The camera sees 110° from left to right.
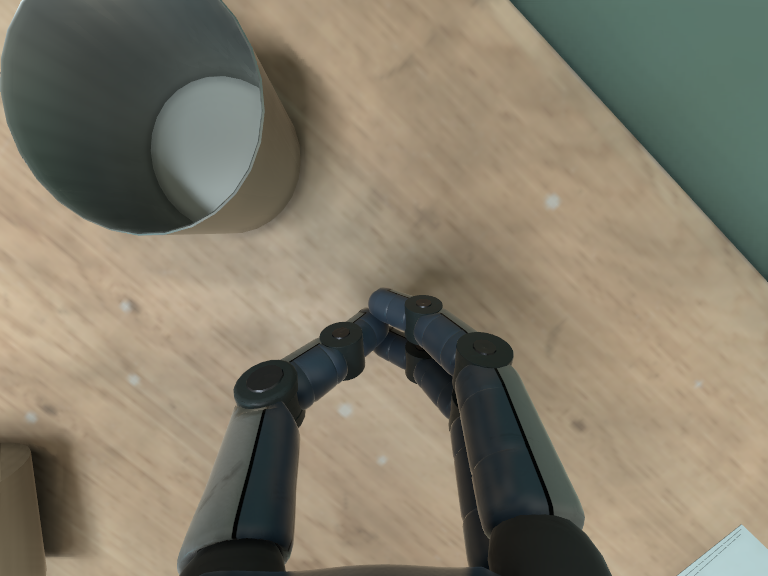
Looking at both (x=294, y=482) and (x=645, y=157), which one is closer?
(x=294, y=482)

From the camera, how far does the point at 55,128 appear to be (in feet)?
0.385

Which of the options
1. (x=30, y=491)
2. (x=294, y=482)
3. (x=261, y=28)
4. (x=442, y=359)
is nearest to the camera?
(x=294, y=482)

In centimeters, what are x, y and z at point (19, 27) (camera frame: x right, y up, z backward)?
(-13.6, 9.7, -10.1)

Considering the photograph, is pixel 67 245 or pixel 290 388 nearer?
pixel 290 388

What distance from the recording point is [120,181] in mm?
140

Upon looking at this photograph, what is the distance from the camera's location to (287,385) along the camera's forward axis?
0.247ft

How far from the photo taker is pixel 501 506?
43mm

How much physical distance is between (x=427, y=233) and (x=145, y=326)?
0.191 meters

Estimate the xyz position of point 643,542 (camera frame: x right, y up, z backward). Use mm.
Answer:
(185, -182, -194)

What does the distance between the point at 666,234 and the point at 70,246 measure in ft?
1.211

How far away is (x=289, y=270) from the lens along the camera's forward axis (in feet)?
0.560

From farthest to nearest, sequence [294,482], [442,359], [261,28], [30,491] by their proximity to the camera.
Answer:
1. [30,491]
2. [261,28]
3. [442,359]
4. [294,482]

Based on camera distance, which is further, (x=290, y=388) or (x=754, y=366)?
(x=754, y=366)

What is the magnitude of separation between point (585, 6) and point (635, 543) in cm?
33.4

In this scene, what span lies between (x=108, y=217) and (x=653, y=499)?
36.2 centimetres

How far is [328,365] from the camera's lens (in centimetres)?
8.7

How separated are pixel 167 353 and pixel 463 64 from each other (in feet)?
0.835

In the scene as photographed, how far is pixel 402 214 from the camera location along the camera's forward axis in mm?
166

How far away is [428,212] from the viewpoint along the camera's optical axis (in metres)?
0.165

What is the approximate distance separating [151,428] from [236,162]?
0.186 m

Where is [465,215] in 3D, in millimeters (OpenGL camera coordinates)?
(50, 44, -166)

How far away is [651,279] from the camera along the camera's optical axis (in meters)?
0.170
